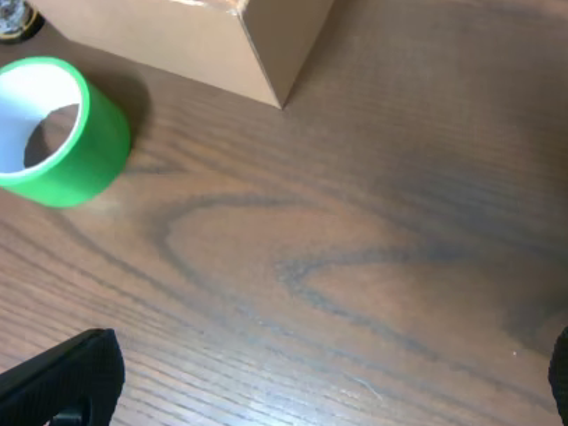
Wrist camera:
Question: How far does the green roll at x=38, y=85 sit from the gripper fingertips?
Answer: 31.4 cm.

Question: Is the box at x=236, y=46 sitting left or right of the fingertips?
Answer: Left.

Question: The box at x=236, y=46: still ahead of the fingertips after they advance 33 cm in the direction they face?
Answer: No.

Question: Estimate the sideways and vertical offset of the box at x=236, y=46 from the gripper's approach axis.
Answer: Left 5.6 cm; up 4.2 cm.

